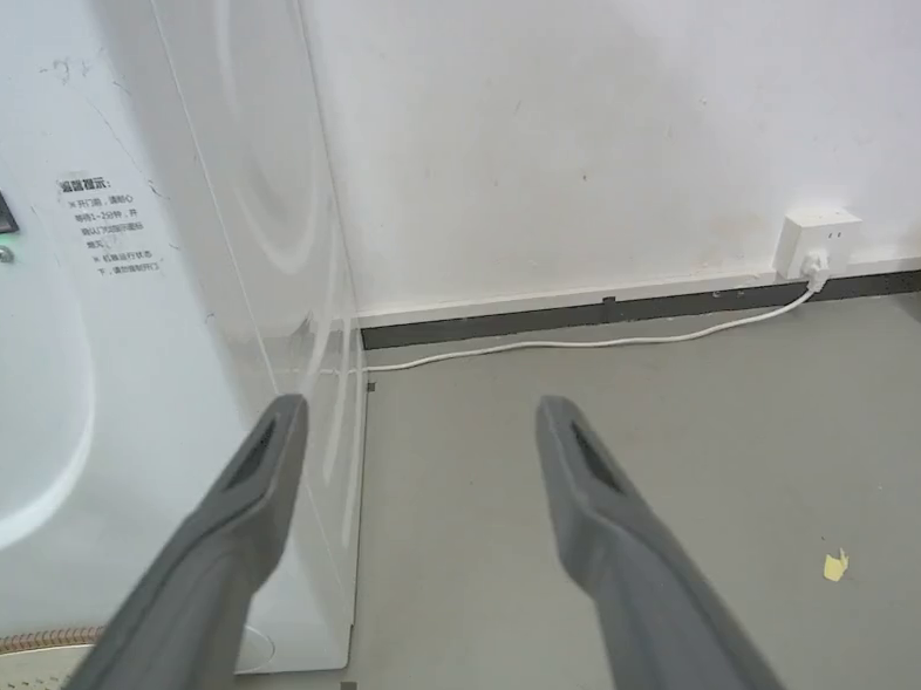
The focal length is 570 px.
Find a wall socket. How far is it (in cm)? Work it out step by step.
Position in the image: (823, 230)
Opposite edges: (778, 244), (860, 244)
Span in the image = 860 - 778 = 82 px
True span ≈ 11.7 cm
Distance from the camera = focal length × true span / span in the image = 570 × 11.7 / 82 = 81.3 cm
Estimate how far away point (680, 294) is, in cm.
87.7
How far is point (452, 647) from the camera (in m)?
0.561
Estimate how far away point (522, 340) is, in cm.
90.7
